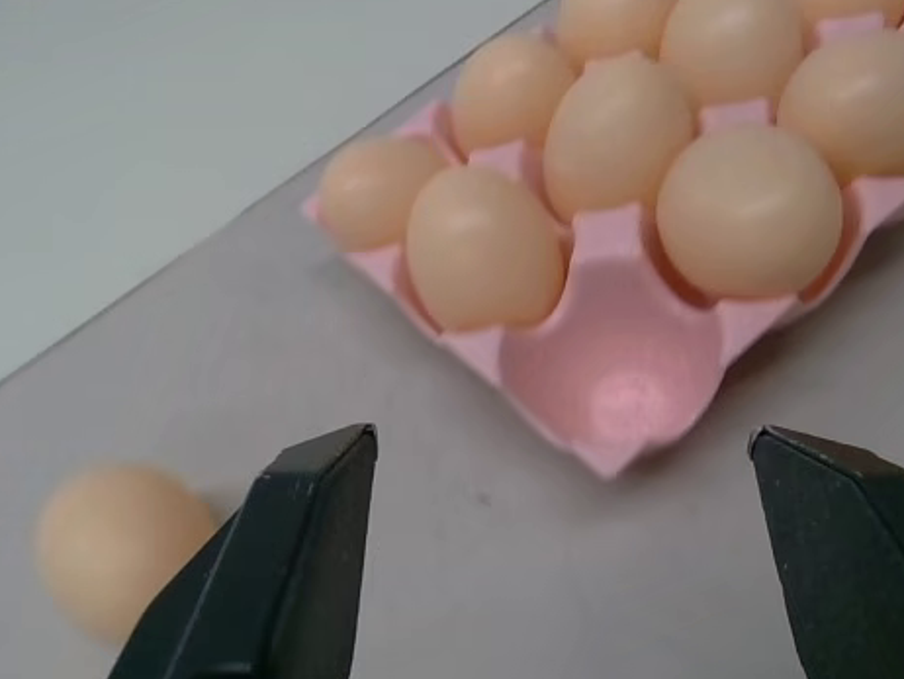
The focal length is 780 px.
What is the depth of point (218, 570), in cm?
6.8
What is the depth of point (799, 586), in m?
0.090
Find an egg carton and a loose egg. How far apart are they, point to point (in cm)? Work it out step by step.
Egg carton: at (619, 380), depth ≈ 18.2 cm
Loose egg: at (116, 541), depth ≈ 16.6 cm
Gap in the image plane ≈ 11.7 cm
Depth gap = 18.2 - 16.6 = 1.6 cm
Straight-line distance = √(gap in the image plane² + depth gap²) = √(11.7² + 1.6²) = 11.8 cm
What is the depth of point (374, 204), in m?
0.201
